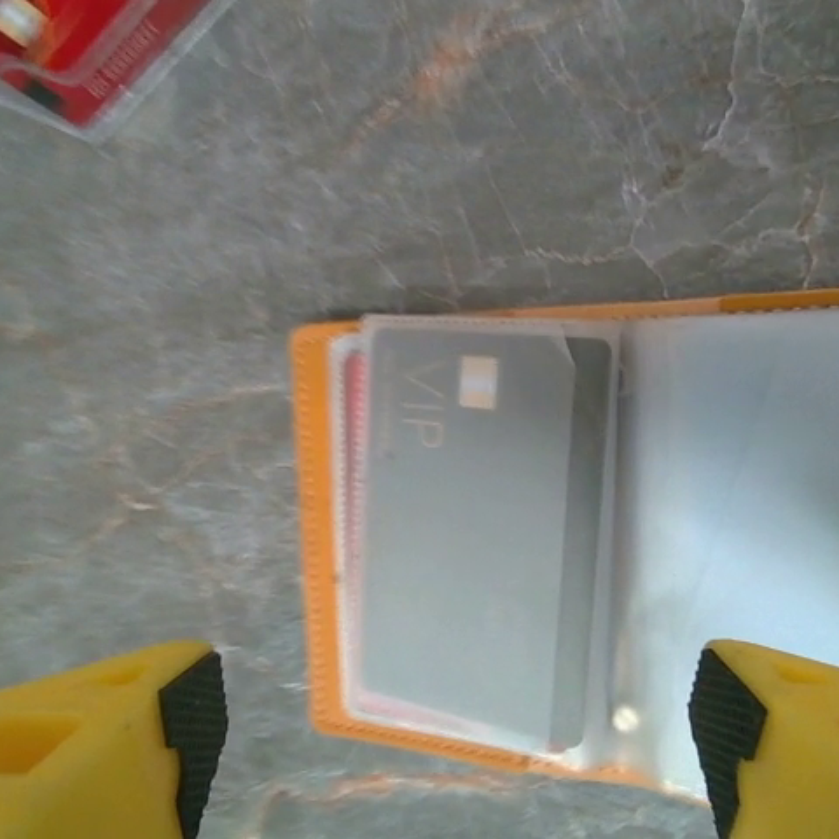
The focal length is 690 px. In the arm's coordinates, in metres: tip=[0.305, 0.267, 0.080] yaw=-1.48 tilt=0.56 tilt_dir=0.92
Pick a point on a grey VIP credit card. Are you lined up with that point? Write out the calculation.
Grey VIP credit card: pixel (483, 542)
Where the gripper would land: (565, 562)
Offset right in the picture ≈ -0.019 m
Offset up in the picture ≈ 0.003 m
Picture right, in the arm's axes = (cos(yaw), sin(yaw)) = (cos(-1.48), sin(-1.48)) = (0.091, -0.996)
Picture up, in the arm's axes = (-sin(yaw), cos(yaw)) = (0.996, 0.091)
Move = offset right · picture right + offset up · picture up = -0.019 · (0.091, -0.996) + 0.003 · (0.996, 0.091) = (0.001, 0.019) m
New position = tip + move = (0.305, 0.267) + (0.001, 0.019) = (0.306, 0.286) m
Distance to move = √(0.001² + 0.019²) = 0.019 m
Lined up (within 0.02 m)? 0.019 < 0.02, so yes
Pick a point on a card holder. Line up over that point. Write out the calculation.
Card holder: pixel (308, 525)
Where the gripper would land: (565, 562)
Offset right in the picture ≈ -0.069 m
Offset up in the picture ≈ -0.001 m
Picture right, in the arm's axes = (cos(yaw), sin(yaw)) = (cos(-1.48), sin(-1.48)) = (0.091, -0.996)
Picture up, in the arm's axes = (-sin(yaw), cos(yaw)) = (0.996, 0.091)
Move = offset right · picture right + offset up · picture up = -0.069 · (0.091, -0.996) + (-0.001) · (0.996, 0.091) = (-0.007, 0.069) m
New position = tip + move = (0.305, 0.267) + (-0.007, 0.069) = (0.298, 0.336) m
Distance to move = √((-0.007)² + 0.069²) = 0.069 m
Lined up to begin with (within 0.02 m)? 0.069 ≥ 0.02, so no
